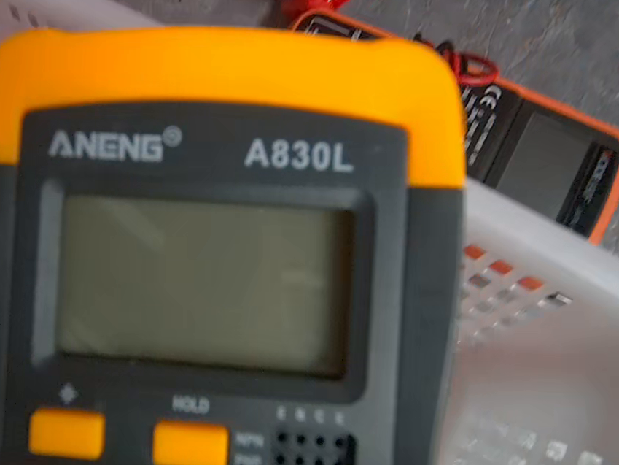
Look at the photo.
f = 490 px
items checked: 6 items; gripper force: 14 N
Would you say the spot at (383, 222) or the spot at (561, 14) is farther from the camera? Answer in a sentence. Of the spot at (383, 222) and the spot at (561, 14), the camera is farther from the spot at (561, 14).
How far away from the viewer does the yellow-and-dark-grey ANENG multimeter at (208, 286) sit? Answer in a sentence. From where the picture was taken, the yellow-and-dark-grey ANENG multimeter at (208, 286) is about 6.4 centimeters away.
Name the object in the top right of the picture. It is a dark device with an orange edge and a grey screen, which looks like another meter.
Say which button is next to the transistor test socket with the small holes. The yellow HOLD button is next to the socket with the small holes.
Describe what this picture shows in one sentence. A yellow-and-dark-grey multimeter with a blank screen is seen close up in front of a white plastic basket, with an orange-edged device on a grey surface behind it.
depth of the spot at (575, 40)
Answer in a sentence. Along the camera's viewing axis, the spot at (575, 40) is 33.2 centimeters out.
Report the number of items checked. 6 items
